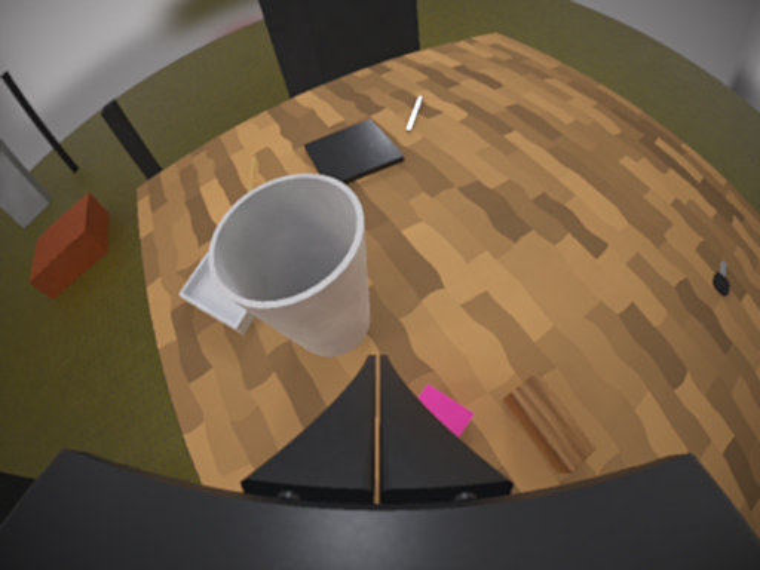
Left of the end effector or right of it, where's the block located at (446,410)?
Right.
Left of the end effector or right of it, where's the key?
Right.
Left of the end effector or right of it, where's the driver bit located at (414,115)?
Right.
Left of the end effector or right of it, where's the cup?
Left.
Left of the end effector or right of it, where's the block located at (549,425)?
Right.
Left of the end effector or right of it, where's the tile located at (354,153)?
Left.
